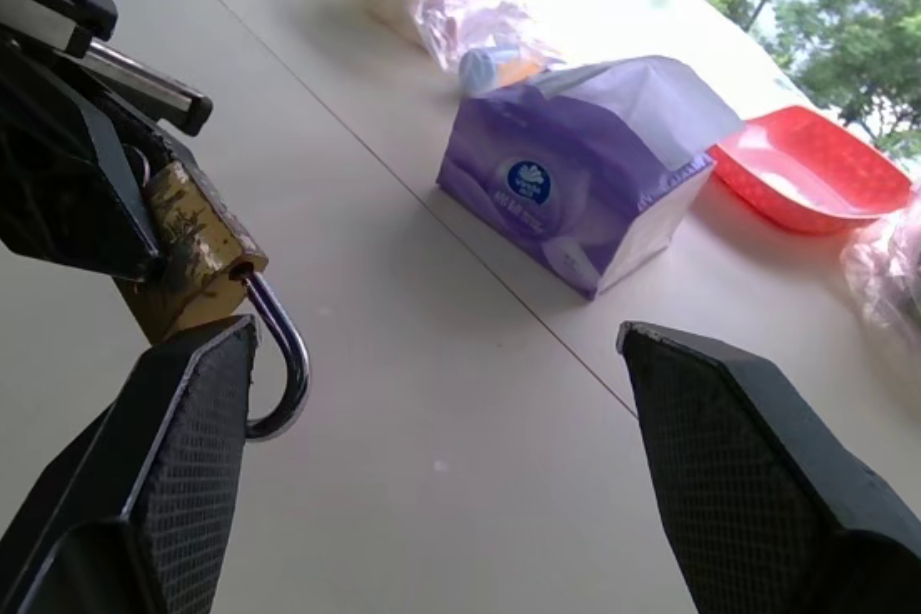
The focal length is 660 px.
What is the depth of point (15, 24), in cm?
14.5
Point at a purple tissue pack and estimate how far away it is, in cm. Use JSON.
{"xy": [549, 167], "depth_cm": 33.7}
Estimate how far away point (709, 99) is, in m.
0.35
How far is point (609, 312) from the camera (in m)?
0.36
